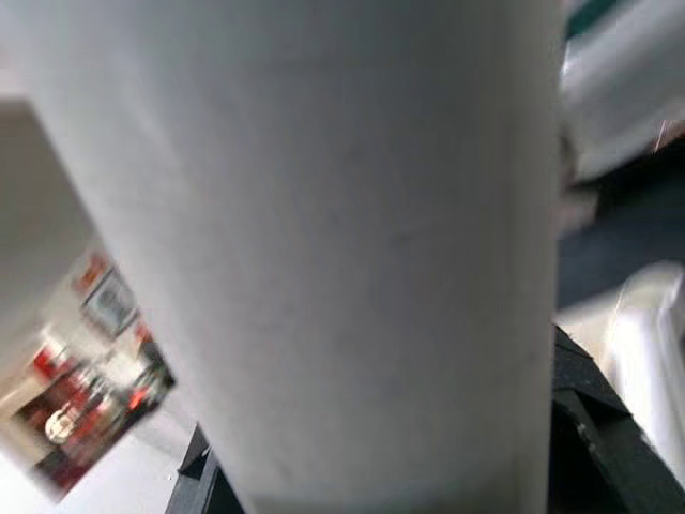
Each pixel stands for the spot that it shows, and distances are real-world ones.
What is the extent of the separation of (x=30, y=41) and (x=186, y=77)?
0.073 ft

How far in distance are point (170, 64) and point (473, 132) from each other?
0.035 metres

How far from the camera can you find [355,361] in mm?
57

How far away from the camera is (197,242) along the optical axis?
2.16 inches

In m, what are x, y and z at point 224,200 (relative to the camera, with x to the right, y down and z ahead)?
(-0.014, -0.006, 0.052)

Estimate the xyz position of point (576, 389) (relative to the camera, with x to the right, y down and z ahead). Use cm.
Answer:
(3.8, 2.2, 7.1)

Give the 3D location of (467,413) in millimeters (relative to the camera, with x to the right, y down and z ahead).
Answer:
(18, 24, 63)

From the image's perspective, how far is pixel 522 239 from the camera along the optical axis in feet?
0.192

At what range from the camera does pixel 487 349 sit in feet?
0.198

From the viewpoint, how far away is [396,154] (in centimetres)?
5.0

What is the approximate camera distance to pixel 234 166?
1.97 inches

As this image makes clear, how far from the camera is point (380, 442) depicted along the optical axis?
0.063 m

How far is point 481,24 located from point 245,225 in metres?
0.035

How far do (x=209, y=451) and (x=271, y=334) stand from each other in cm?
3.0

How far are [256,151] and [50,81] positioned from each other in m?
0.029

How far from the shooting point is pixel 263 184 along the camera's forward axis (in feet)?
0.165

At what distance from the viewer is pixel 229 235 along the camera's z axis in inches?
2.09
